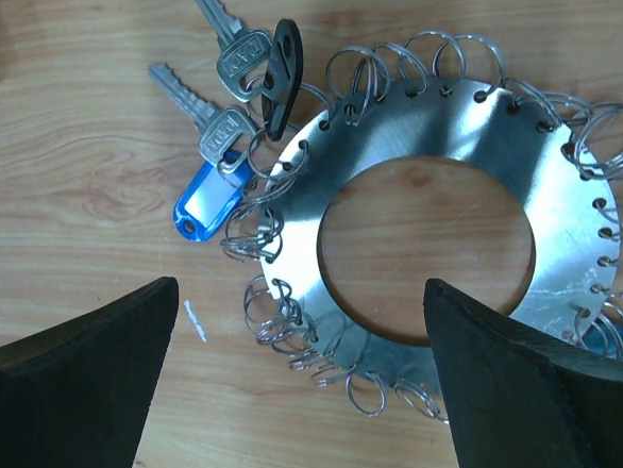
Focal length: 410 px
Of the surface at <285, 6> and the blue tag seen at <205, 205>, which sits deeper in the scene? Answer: the blue tag seen at <205, 205>
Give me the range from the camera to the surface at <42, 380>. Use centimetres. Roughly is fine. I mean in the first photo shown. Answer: 8 cm
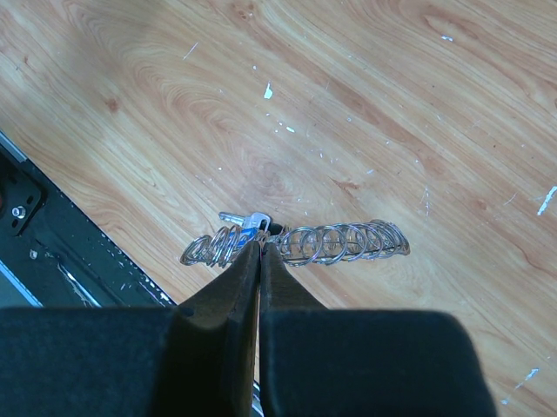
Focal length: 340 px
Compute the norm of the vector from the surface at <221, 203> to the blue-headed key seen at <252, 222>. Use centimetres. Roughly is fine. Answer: 4 cm
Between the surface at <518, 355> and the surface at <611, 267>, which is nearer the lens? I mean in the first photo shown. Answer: the surface at <518, 355>
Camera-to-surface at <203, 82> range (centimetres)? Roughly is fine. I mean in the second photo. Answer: 34 cm
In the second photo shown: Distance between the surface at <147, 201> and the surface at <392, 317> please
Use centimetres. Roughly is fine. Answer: 35 cm
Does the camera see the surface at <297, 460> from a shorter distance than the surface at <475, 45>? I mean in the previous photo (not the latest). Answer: no
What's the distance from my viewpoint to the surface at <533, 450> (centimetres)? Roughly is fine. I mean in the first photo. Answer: 8 cm
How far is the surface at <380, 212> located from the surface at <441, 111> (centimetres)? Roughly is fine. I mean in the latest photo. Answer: 10 cm
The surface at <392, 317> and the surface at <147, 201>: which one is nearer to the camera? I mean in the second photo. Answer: the surface at <392, 317>
